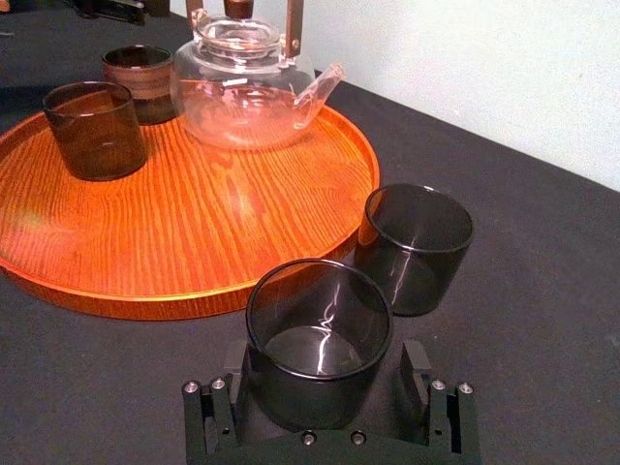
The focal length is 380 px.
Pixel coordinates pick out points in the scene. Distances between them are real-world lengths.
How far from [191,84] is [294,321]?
245mm

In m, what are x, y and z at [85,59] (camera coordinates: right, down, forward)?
(-0.314, -0.249, 0.525)

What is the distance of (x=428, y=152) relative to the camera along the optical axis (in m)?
0.41

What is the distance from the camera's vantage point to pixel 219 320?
23.3 cm

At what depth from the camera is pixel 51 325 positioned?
221 millimetres

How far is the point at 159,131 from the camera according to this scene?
393 mm

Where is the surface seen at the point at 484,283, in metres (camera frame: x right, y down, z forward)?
(0.124, 0.032, 0.274)

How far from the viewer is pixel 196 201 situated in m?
0.31

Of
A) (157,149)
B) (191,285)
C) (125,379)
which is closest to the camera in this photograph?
(125,379)

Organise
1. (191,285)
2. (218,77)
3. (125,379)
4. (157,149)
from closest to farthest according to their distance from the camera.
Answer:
(125,379) < (191,285) < (218,77) < (157,149)

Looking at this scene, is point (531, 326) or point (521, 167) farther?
point (521, 167)

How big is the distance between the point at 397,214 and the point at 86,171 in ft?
0.83

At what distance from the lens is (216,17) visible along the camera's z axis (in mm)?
351

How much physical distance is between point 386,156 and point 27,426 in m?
0.35

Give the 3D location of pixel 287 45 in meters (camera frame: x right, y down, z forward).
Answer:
(-0.021, -0.165, 0.323)

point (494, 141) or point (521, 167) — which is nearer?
point (521, 167)

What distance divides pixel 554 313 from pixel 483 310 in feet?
0.16

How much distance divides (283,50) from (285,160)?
0.10 m

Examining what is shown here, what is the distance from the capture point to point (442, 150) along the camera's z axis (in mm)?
417

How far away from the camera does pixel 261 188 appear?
0.33 m

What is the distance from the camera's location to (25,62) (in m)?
0.50

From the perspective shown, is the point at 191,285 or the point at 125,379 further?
the point at 191,285

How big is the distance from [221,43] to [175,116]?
0.360 feet
